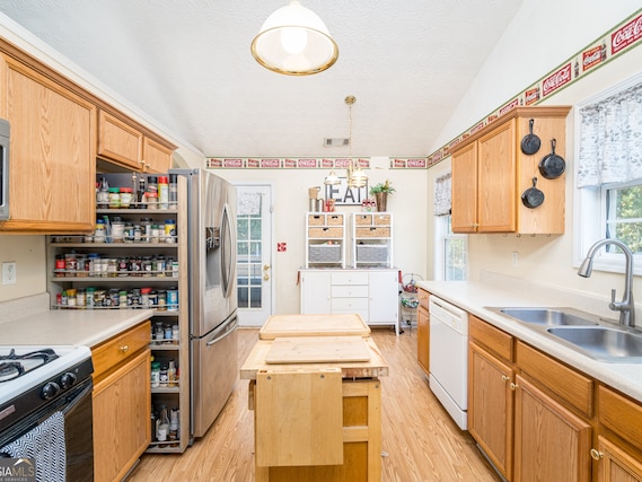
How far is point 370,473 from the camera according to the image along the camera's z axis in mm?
1418

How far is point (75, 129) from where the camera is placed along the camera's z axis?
1740 mm

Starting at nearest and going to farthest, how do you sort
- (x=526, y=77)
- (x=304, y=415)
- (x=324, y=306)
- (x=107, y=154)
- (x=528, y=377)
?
(x=304, y=415), (x=528, y=377), (x=107, y=154), (x=526, y=77), (x=324, y=306)

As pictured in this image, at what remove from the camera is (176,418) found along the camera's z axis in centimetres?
207

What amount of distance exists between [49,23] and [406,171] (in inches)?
163

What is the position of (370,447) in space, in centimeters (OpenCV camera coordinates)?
(23, 94, 142)

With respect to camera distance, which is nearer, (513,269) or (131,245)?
(131,245)

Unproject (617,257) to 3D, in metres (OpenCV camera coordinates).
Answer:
(1.70, 0.10, 1.76)

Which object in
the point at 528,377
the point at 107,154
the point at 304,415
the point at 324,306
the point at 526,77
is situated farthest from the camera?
the point at 324,306

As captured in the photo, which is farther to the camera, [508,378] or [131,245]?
[131,245]

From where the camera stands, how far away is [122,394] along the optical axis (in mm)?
1688

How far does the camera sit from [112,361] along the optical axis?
161cm

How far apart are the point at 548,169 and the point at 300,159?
3.37 metres

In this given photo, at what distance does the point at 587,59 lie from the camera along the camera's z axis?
1.90 m

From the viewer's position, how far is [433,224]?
4451mm

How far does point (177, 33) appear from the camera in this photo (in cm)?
267

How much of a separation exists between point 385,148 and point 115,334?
13.1ft

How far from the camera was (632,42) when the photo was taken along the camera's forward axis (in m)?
1.61

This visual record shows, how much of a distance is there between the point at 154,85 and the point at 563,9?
11.2 ft

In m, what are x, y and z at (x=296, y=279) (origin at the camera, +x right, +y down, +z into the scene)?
(-0.37, 0.59, 4.76)

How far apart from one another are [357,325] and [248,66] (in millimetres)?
2728

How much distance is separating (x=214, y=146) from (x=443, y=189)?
3.22 metres

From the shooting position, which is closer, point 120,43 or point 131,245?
point 131,245
